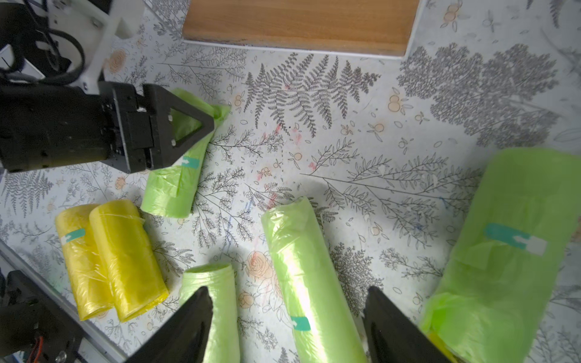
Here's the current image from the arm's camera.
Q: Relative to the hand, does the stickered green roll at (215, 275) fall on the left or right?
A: left
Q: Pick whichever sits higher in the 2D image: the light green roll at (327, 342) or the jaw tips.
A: the jaw tips
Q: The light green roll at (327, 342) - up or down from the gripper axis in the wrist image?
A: down
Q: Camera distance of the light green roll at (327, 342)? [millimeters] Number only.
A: 161
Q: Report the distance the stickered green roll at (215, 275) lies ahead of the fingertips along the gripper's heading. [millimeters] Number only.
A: 79
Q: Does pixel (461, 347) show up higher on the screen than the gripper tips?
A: no
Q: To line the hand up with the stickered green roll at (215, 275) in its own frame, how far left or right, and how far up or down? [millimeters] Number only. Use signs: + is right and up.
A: (-74, -80)
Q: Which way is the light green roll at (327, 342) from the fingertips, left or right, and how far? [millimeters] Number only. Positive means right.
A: +31
